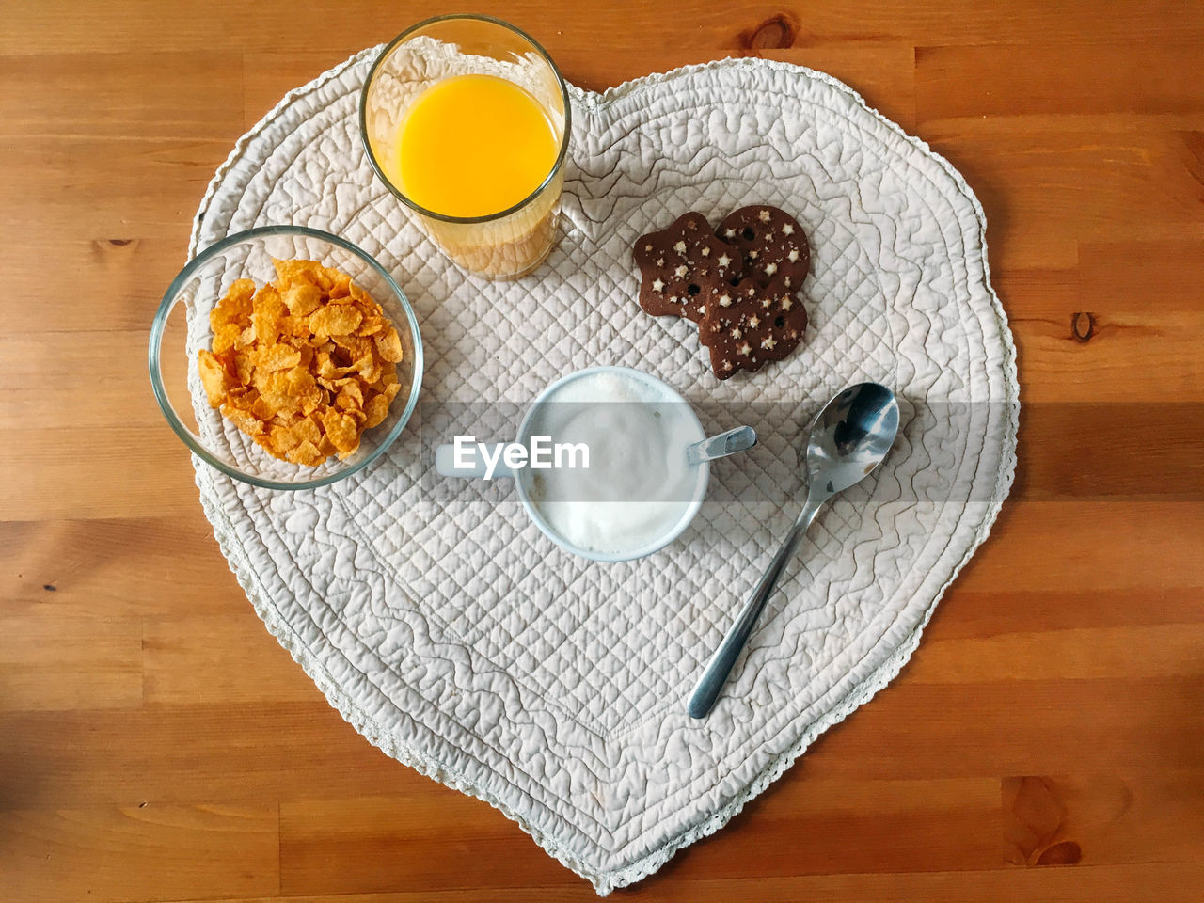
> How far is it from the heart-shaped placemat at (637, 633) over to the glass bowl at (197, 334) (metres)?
Between the heart-shaped placemat at (637, 633) and the glass bowl at (197, 334), the distance is 0.235 metres.
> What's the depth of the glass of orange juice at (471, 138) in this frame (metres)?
The picture puts the glass of orange juice at (471, 138) at a depth of 0.450 metres.
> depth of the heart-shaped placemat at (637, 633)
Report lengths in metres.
From where the picture was taken, the heart-shaped placemat at (637, 633) is about 0.489 metres away.
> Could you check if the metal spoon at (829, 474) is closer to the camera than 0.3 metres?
nope
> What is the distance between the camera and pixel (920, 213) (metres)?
The distance from the camera to pixel (920, 213) is 0.503 metres.
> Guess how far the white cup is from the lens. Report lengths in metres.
In camera coordinates, the white cup has a depth of 0.467 metres.
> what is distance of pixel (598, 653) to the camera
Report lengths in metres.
Measured from the camera, pixel (598, 653) is 0.488 metres away.
